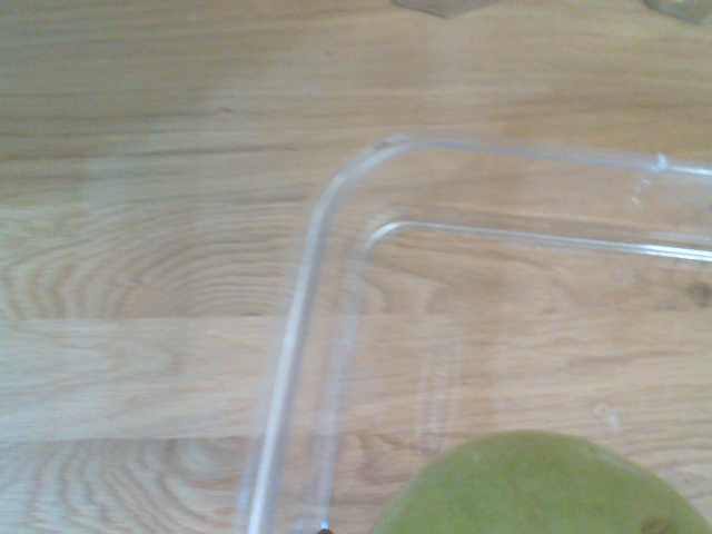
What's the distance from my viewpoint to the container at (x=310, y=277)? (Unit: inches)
11.8 inches.
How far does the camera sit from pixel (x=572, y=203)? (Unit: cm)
30.6 centimetres.
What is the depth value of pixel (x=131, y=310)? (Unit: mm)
295 millimetres.
